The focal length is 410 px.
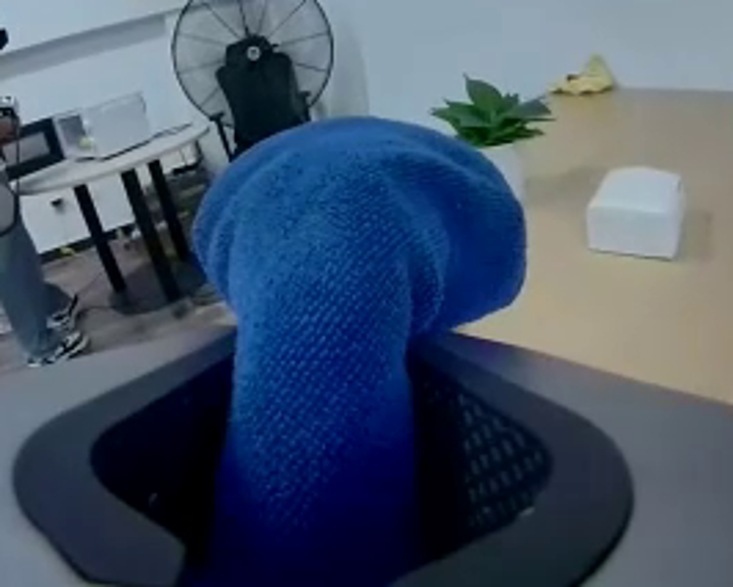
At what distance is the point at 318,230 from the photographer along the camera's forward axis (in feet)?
0.28

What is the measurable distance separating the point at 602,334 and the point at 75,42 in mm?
3149

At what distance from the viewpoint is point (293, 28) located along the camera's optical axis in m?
1.84

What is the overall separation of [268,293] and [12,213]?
0.539 ft

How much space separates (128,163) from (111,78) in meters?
1.51

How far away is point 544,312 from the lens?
1.254 ft

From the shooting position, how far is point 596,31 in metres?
0.87

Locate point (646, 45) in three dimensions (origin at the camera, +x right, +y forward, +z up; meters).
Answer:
(0.710, 0.797, 0.538)

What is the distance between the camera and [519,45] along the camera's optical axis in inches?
43.14

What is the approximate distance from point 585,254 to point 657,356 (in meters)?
0.16

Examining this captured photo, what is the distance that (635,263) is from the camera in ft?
1.31

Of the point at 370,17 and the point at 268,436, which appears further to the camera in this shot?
the point at 370,17

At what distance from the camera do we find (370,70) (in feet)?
5.97

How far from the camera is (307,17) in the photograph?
1822 mm

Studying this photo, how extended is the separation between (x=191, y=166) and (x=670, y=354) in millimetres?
2883

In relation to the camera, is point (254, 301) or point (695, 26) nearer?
point (254, 301)

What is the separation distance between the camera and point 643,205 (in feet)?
1.24

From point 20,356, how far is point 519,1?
2517 mm

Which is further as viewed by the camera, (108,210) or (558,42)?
(108,210)

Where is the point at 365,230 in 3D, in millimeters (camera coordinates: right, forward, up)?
(0, 85, 13)

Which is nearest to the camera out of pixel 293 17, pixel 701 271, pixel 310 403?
pixel 310 403

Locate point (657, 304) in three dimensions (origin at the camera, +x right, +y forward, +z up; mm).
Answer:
(254, 347, -26)

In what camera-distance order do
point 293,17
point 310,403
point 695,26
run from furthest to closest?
1. point 293,17
2. point 695,26
3. point 310,403
